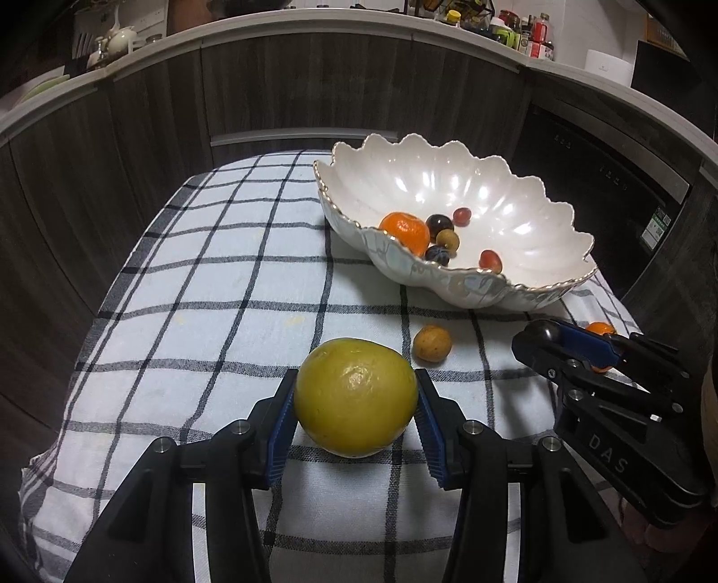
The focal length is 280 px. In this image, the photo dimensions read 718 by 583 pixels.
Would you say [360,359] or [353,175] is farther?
[353,175]

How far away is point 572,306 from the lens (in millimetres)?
222

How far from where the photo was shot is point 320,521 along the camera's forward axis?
0.357 ft

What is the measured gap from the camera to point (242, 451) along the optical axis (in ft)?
0.209

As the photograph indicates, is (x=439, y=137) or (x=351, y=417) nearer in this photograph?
(x=351, y=417)

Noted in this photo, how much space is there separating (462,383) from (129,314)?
0.270m

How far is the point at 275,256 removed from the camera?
0.234 metres

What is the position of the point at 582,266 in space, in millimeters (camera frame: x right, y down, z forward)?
(197, -35, 177)

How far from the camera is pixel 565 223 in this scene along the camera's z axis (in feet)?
0.756

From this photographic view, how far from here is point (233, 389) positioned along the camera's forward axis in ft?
0.502

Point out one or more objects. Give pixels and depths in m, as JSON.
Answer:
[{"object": "bowl", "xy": [516, 211], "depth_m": 0.287}, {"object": "checked cloth", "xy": [216, 278], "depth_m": 0.210}, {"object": "yellow-green round fruit", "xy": [356, 397], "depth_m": 0.082}]

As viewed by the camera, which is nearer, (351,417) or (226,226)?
(351,417)

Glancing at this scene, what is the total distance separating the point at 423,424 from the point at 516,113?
993mm

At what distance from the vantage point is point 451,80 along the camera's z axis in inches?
22.13

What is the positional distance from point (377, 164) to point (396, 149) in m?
0.041

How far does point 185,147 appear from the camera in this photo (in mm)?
648

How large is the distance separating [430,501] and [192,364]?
6.72 inches

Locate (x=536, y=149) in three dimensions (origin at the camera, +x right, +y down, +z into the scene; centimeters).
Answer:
(54.3, -47.3, 59.4)
